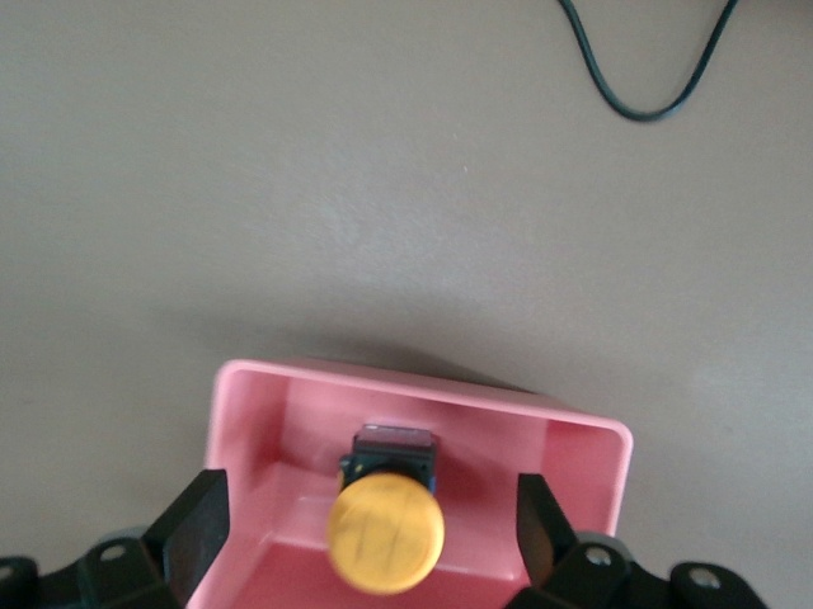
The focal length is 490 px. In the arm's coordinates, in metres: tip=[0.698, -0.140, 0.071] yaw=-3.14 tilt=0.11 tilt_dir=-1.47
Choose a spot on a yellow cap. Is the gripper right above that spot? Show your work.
Yellow cap: at (385, 523)
Where the gripper would land: (377, 484)
Error right in the picture ≈ 0.002 m
Error up in the picture ≈ -0.011 m
Picture right, in the arm's axes = (cos(yaw), sin(yaw)) = (cos(-3.14), sin(-3.14)) = (-1.000, -0.002)
Picture up, in the arm's axes = (-sin(yaw), cos(yaw)) = (0.002, -1.000)
Move = error right * picture right + error up * picture up = 0.002 * (-1.000, -0.002) + (-0.011) * (0.002, -1.000) = (-0.002, 0.011) m
Target = tip + move = (0.698, -0.140) + (-0.002, 0.011) = (0.696, -0.129) m
Distance to move = sqrt((-0.002)^2 + 0.011^2) = 0.011 m
Lined up (within 0.02 m)? 0.011 < 0.02, so yes
